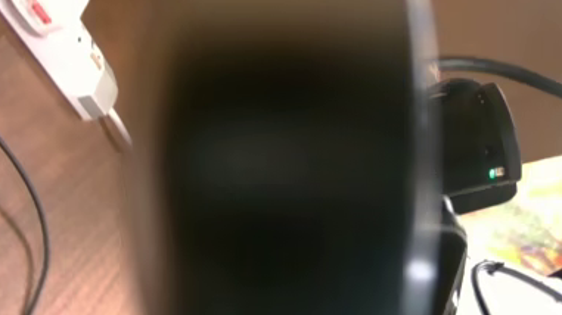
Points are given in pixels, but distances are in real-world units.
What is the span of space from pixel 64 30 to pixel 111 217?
188mm

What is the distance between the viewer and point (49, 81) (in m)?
0.43

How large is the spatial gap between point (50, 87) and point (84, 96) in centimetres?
2.9

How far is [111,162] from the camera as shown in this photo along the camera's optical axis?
1.671 ft

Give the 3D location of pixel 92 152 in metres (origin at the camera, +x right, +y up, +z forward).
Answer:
(-0.184, 0.005, 0.478)

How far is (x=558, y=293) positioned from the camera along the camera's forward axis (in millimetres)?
366

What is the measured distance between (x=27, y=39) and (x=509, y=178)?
0.38m

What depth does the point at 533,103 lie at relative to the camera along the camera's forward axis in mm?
893

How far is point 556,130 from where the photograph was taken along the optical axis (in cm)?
91.4

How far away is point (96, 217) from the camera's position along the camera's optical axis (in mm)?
471

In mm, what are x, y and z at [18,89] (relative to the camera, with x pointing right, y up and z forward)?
(-211, 56, 394)

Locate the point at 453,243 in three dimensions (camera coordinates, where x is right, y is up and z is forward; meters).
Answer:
(0.059, -0.029, 0.160)

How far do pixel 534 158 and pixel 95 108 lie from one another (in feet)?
2.78

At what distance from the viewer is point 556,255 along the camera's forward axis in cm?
272.0

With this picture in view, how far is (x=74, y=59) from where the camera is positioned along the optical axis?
0.43m

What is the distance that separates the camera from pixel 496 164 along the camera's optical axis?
0.767ft
